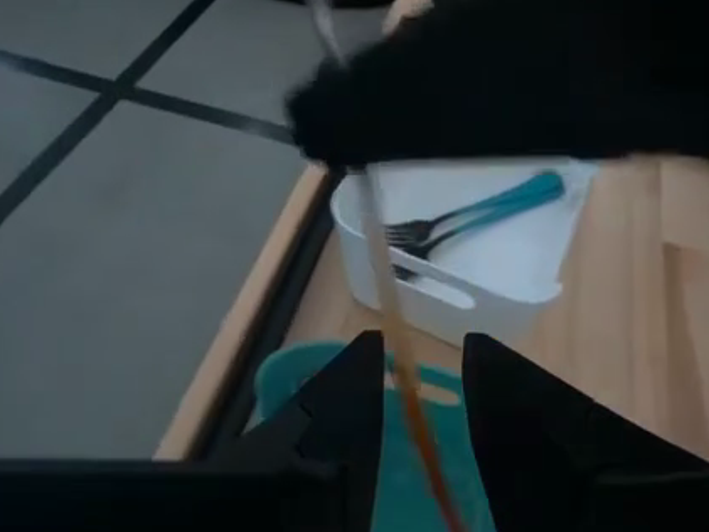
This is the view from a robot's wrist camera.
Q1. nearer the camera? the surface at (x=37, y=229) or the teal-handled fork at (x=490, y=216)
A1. the teal-handled fork at (x=490, y=216)

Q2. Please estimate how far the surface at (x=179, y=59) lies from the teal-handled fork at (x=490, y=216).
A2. 1.8 m

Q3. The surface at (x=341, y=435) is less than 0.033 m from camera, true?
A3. no

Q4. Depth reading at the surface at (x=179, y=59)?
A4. 1.9 m

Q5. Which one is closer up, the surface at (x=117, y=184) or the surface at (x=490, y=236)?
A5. the surface at (x=490, y=236)

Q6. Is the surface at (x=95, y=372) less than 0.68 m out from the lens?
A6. no

